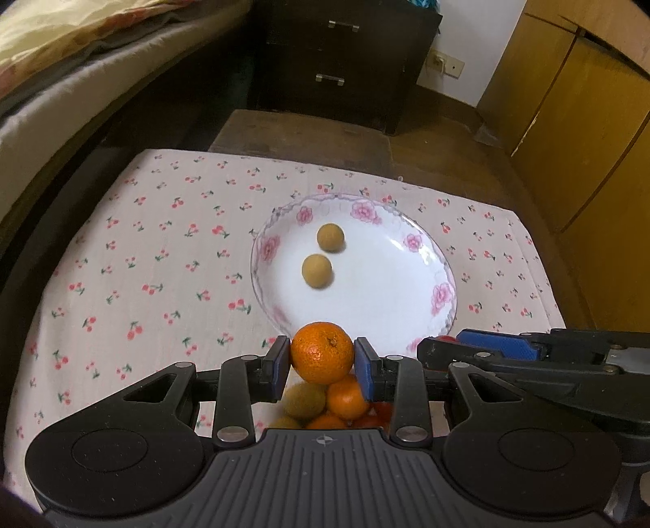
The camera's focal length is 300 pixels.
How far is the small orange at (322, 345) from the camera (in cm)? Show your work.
True size ≈ 3.2 cm
Opposite edges: (322, 322), (322, 384)
Apparent size = 384 − 322 = 62 px
Distance = focal length × true size ÷ apparent size = 300 × 3.2 ÷ 62 = 15.5 cm
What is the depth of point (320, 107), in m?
0.956
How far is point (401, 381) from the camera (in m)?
0.089
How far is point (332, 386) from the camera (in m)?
0.210
